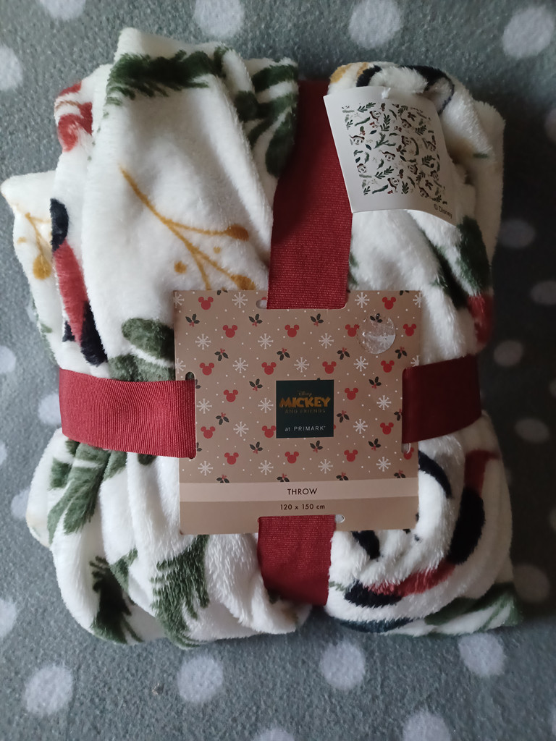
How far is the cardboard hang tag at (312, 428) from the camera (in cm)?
28.1
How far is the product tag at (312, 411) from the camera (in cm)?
28.1
